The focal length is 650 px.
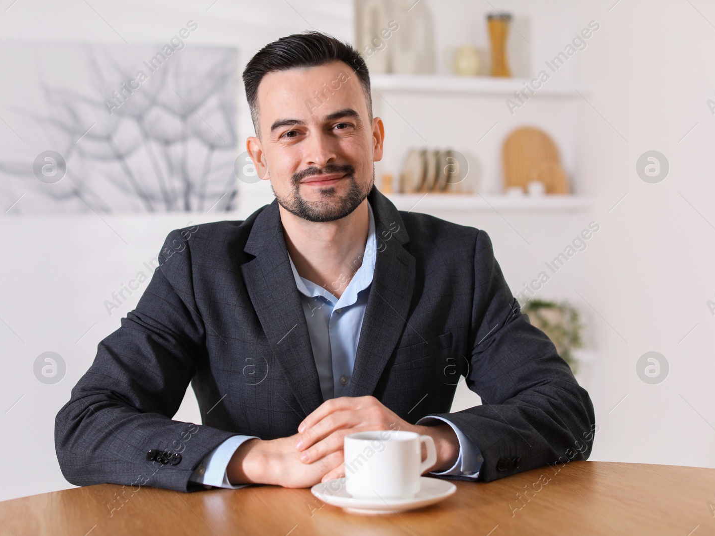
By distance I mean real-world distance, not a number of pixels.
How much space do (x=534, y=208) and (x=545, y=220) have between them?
0.13m

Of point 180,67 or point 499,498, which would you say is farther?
point 180,67

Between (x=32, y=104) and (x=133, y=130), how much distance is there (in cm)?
49

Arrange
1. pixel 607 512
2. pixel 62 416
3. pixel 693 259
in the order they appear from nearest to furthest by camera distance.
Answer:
pixel 607 512 → pixel 62 416 → pixel 693 259

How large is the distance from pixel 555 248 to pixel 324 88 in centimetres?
264

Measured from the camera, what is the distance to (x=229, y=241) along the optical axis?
5.46 ft

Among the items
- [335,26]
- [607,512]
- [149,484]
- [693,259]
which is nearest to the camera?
[607,512]

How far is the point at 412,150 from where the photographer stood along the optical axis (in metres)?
3.63

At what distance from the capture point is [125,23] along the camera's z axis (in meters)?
3.29

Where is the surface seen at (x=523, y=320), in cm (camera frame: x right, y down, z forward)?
(41, 13, 161)

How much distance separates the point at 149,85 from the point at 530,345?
102 inches

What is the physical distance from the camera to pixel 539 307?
362 cm

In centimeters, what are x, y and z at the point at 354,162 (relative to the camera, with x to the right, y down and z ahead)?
(-1, -27, 164)

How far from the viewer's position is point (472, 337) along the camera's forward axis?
1.64 meters

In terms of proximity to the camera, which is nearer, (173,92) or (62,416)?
(62,416)

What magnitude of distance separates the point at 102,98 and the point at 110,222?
2.07 feet

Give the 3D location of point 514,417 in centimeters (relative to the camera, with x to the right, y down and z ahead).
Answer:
(30, 28, 123)

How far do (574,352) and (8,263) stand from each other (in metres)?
3.03

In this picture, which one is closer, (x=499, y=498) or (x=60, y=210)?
(x=499, y=498)

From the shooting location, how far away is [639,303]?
3.33 m

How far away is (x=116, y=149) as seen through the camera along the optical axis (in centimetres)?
330

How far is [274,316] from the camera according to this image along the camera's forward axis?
154cm

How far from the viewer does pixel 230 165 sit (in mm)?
3395
